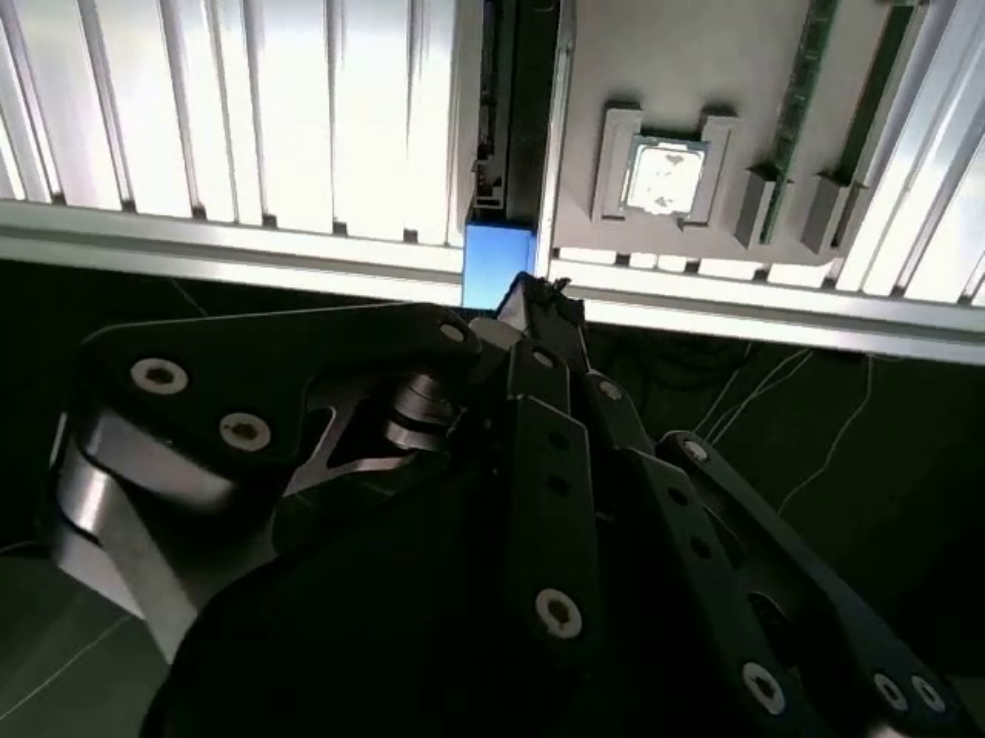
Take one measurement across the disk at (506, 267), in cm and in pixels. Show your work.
Real span ≈ 2.0 cm
Endpoints: (463, 264), (531, 270)
Span in pixels = √((531 - 463)² + (270 - 264)²) = 68 px
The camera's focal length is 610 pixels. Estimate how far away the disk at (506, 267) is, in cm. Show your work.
Distance = focal length · real span / span in pixels = 610 · 2.0 / 68 = 17.9 cm
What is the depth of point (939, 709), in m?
0.082
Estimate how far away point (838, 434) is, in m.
1.410
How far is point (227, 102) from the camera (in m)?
0.303
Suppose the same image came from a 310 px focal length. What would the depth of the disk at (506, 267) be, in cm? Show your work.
Distance = focal length · real span / span in pixels = 310 · 2.0 / 68 = 9.1 cm
